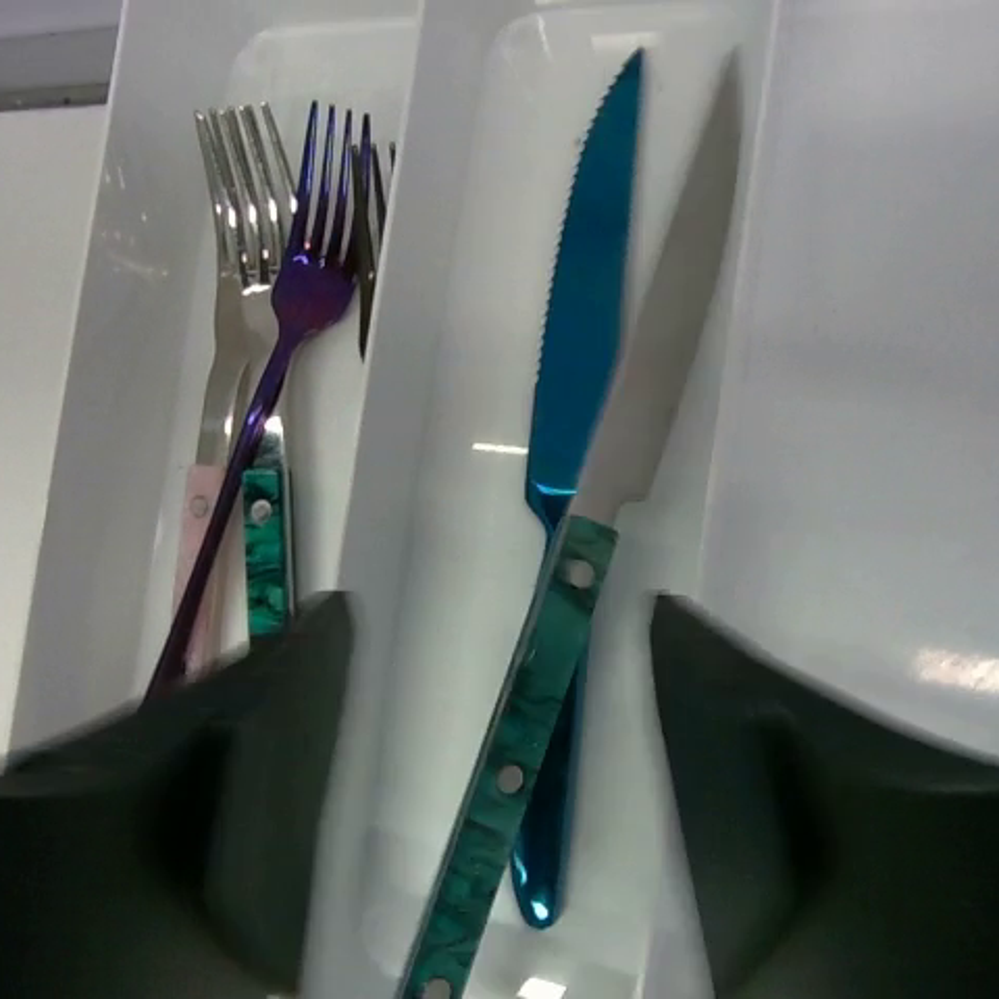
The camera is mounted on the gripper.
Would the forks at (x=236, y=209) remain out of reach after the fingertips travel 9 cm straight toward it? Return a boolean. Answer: true
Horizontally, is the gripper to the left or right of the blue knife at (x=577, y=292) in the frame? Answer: left
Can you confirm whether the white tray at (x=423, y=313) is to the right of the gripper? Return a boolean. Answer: false
